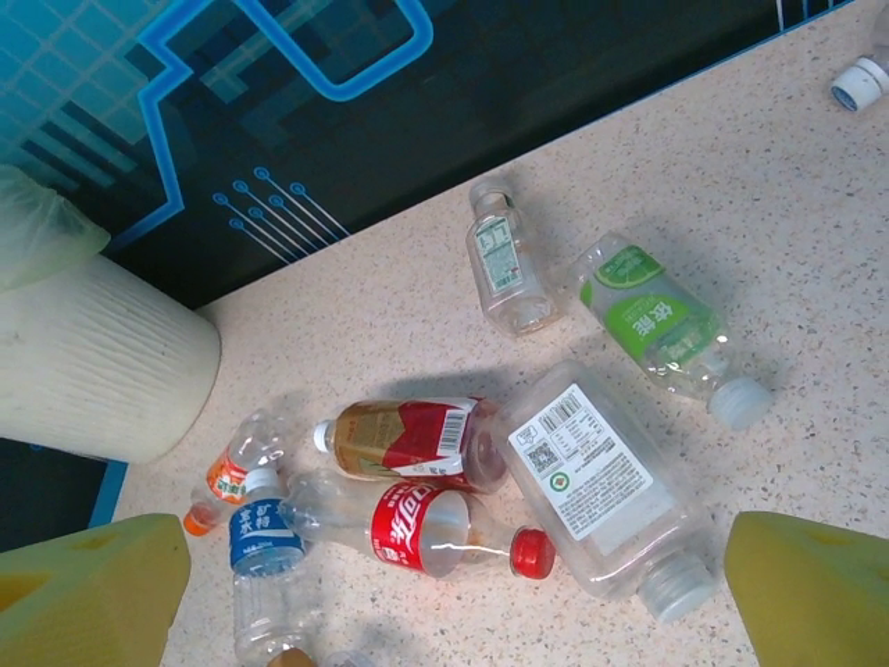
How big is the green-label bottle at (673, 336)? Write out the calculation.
True size: about 16.1 cm
Endpoints: (587, 250), (756, 419)
Apparent size = sqrt((756 - 587)^2 + (419 - 250)^2) = 239 px
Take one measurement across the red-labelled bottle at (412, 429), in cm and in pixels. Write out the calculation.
True size: about 5.9 cm
Endpoints: (408, 478), (415, 400)
Apparent size = sqrt((415 - 408)^2 + (478 - 400)^2) = 78 px
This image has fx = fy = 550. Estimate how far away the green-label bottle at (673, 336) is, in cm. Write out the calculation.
Distance from the camera = focal length * true size / apparent size = 550 * 16.1 / 239 = 37.1 cm
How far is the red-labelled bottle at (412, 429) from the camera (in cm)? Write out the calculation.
Distance from the camera = focal length * true size / apparent size = 550 * 5.9 / 78 = 41.6 cm
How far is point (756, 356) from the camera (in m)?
0.361
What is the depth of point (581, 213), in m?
0.498
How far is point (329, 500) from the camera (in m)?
0.456
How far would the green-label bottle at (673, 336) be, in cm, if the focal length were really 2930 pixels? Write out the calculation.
Distance from the camera = focal length * true size / apparent size = 2930 * 16.1 / 239 = 197.4 cm
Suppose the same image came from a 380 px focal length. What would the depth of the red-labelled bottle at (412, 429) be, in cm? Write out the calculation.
Distance from the camera = focal length * true size / apparent size = 380 * 5.9 / 78 = 28.7 cm
